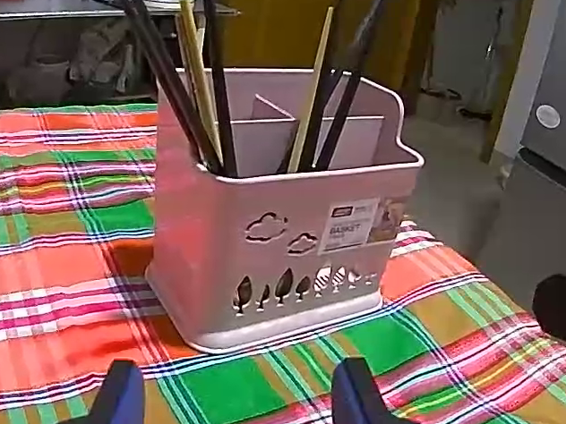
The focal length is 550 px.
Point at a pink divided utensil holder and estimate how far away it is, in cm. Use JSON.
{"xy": [265, 256], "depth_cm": 29.6}
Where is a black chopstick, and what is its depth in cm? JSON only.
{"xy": [230, 155], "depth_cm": 26.4}
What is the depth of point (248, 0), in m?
1.55
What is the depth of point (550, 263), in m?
1.05
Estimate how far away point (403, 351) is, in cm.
32.8
